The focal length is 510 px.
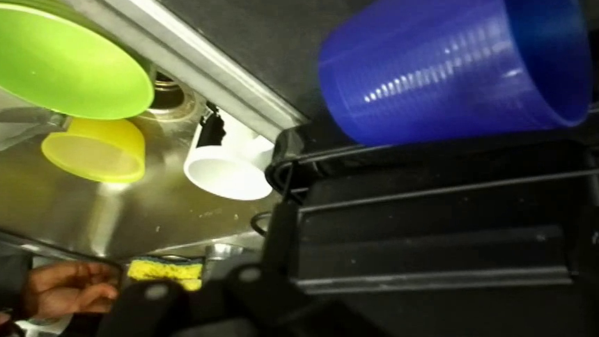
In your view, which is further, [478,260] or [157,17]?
[157,17]

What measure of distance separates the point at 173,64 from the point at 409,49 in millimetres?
172

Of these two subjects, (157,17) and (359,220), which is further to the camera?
(157,17)

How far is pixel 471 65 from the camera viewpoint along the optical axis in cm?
16.8

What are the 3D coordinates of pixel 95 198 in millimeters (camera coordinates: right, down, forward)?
(-289, 43, 758)

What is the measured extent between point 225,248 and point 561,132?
465mm

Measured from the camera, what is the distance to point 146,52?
0.997ft

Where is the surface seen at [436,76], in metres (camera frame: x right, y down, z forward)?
(0.049, -0.033, 0.180)

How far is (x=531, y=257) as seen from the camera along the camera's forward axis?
18.4 cm

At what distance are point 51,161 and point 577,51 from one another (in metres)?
0.632

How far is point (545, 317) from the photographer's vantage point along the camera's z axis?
0.175 meters

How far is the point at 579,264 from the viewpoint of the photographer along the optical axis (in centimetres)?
15.4

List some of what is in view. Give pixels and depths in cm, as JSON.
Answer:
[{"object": "black bin", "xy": [436, 257], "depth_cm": 20.5}, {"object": "blue plastic cup", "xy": [436, 48], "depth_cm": 17.6}, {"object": "white mug", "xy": [230, 169], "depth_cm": 49.7}, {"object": "yellow cup", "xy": [97, 148], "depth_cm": 63.4}, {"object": "green bowl", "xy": [49, 62], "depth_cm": 42.3}]

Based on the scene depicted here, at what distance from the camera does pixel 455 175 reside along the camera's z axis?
0.758 ft

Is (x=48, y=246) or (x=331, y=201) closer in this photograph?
(x=331, y=201)

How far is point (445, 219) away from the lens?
0.217 meters

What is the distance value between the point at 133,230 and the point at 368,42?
586mm

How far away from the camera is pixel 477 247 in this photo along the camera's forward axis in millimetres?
199
